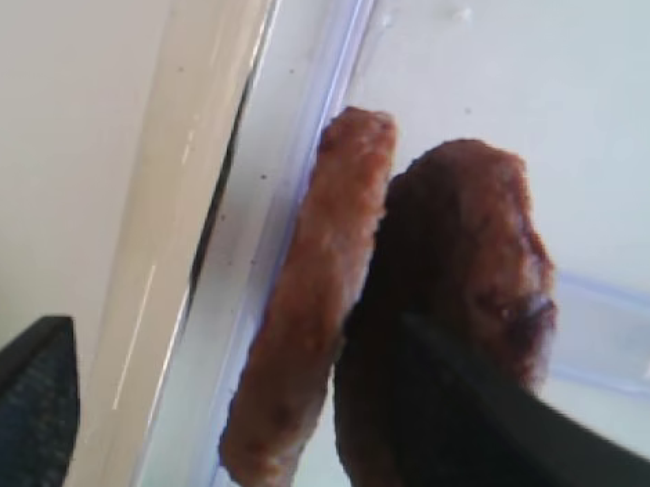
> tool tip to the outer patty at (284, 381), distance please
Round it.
1 centimetre
